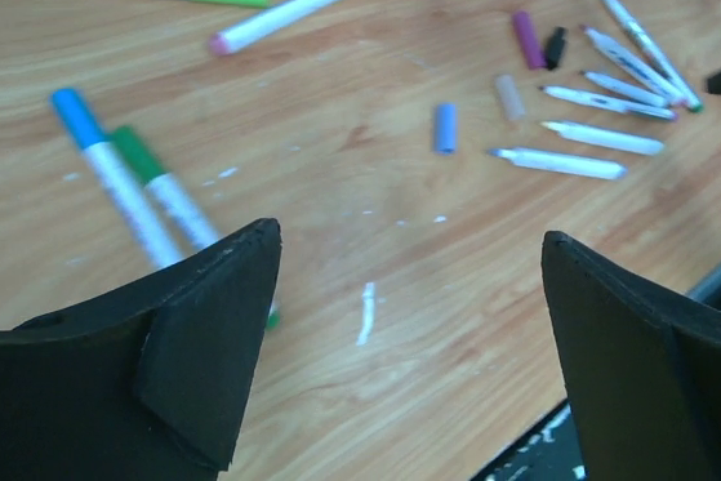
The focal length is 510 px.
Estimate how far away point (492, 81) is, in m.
0.347
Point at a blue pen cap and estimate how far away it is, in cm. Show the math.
Pixel: (72, 110)
Opposite edges: (61, 91), (93, 144)
Size in pixels = sqrt((93 - 61)^2 + (144 - 91)^2) = 62 px
Actual size ≈ 2.9 cm
Depth = focal length * actual size / size in pixels = 510 * 2.9 / 62 = 23.9 cm
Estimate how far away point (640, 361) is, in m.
0.085
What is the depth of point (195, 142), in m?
0.262
